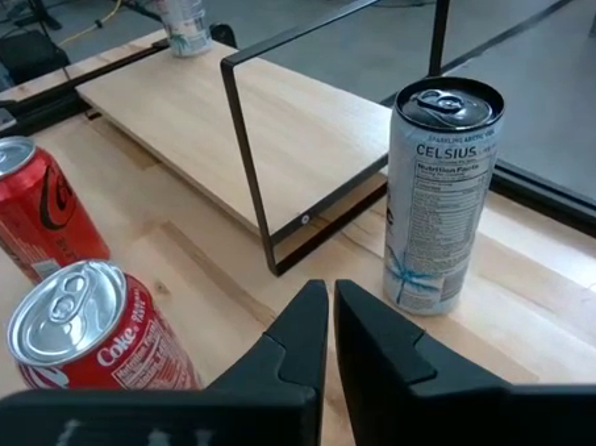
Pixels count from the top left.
**If paint floods the photo upward from the bottom, does the red can at [19, 199] stay clear of it longer than the slim can at [449, 107]?**
no

**Which side of the slim can at [449, 107] is the inner side, facing the red can at [19, 199], in the image, left or right?**
left

